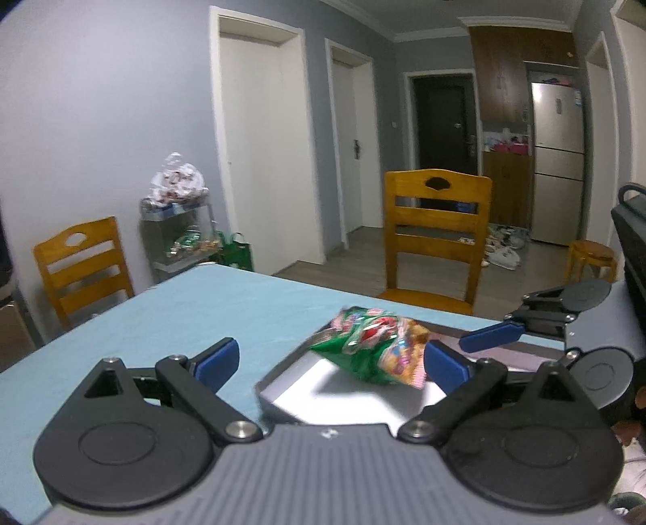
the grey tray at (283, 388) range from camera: 30.0 cm.
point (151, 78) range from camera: 107.2 cm.
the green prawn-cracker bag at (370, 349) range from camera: 28.7 cm.
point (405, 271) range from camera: 230.2 cm.
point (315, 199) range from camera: 229.6 cm.
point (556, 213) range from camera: 234.7 cm.
